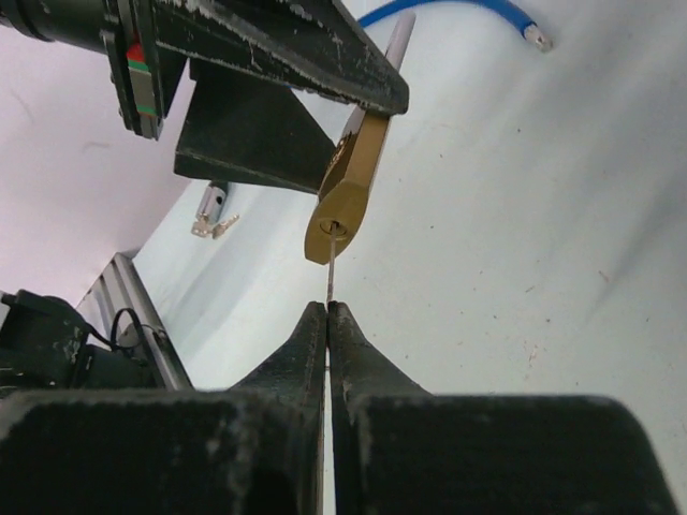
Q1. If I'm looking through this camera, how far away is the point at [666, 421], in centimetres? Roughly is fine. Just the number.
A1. 20

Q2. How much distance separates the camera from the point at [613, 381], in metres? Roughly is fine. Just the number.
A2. 0.22

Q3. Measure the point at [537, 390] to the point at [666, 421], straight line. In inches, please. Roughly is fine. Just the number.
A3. 2

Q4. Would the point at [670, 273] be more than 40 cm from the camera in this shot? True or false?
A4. False.

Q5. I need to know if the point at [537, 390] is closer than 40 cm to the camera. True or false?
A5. True.

